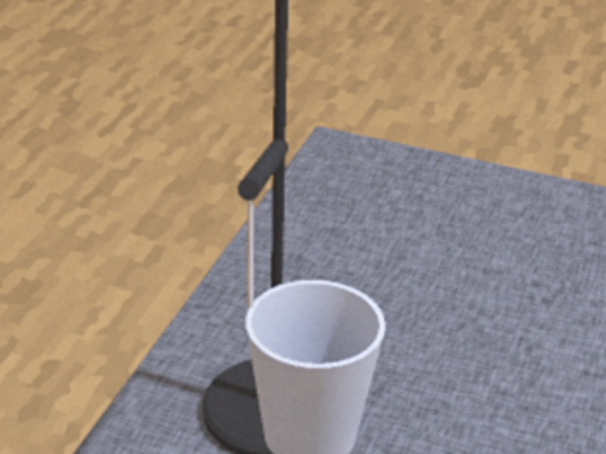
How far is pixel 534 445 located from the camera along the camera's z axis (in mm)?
977

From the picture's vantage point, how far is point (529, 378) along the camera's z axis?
1039 mm

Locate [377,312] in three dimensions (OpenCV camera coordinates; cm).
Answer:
(4.4, 5.1, 78.3)

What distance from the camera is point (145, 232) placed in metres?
2.61

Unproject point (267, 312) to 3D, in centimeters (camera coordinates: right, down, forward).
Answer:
(-2.1, 5.2, 79.8)

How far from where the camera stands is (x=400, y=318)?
1.10 metres

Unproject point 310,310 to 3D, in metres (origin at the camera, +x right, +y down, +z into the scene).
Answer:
(0.005, 0.052, 0.813)

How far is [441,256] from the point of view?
3.850 feet

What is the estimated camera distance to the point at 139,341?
91.71 inches

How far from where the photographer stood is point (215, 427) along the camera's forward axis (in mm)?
964

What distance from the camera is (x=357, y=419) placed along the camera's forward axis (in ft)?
2.61

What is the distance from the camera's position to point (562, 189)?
1.27 m
